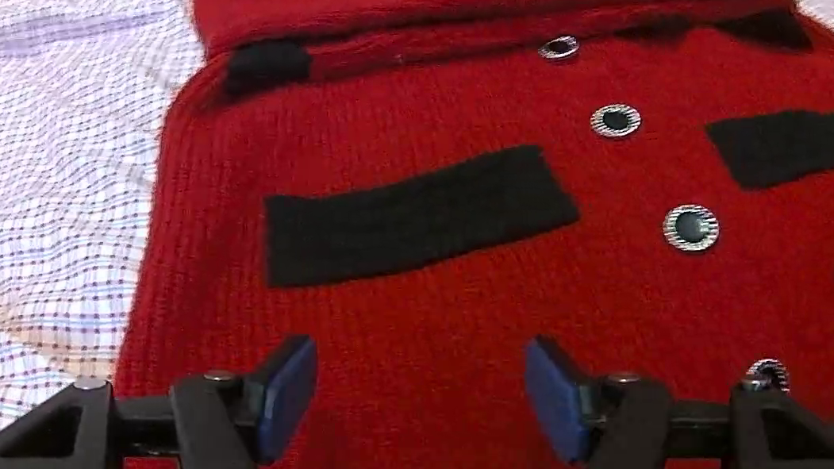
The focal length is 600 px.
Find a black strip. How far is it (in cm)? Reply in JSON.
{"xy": [501, 197], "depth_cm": 24.0}
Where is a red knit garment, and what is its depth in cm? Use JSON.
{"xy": [417, 419], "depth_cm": 18.0}
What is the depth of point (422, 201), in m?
0.241
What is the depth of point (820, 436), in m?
0.072
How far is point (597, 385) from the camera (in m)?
0.104
